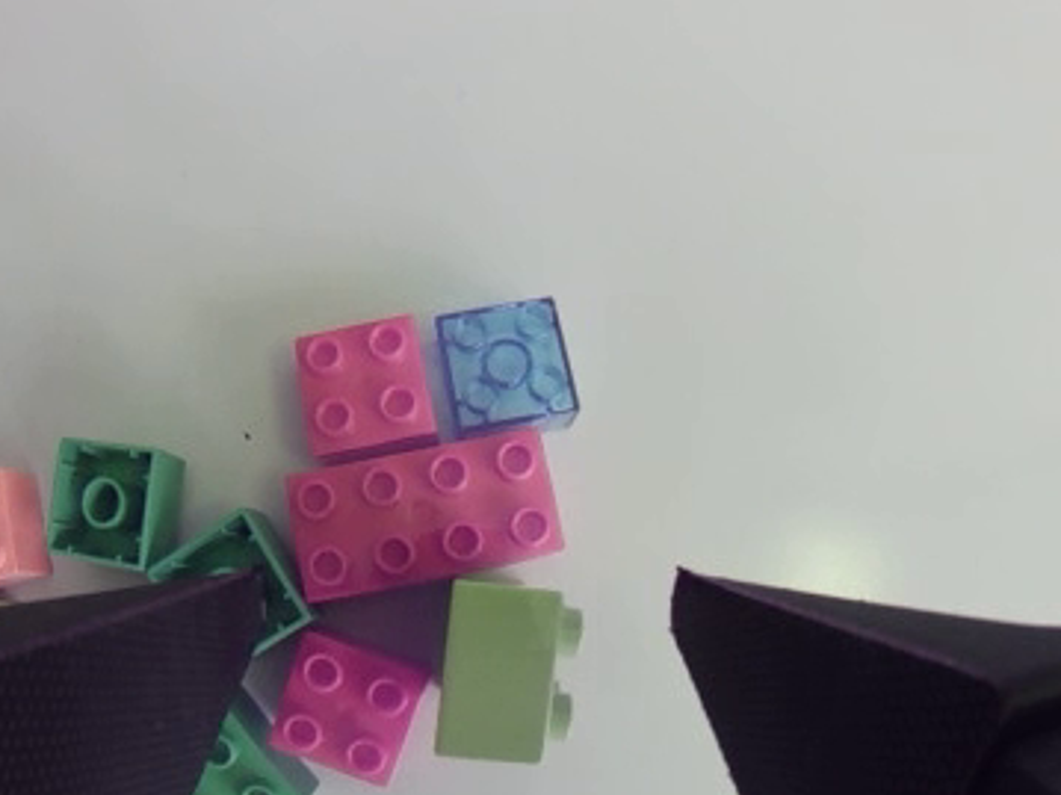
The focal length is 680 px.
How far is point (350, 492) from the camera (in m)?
0.156
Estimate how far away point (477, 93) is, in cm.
20.7
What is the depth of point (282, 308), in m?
0.188
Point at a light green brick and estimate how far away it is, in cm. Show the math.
Pixel: (506, 710)
Edge pixels: (443, 666), (555, 679)
Size in pixels = √((555 - 443)² + (679 - 666)²) = 113 px
Actual size ≈ 1.9 cm
Depth = focal length × actual size / size in pixels = 680 × 1.9 / 113 = 11.4 cm
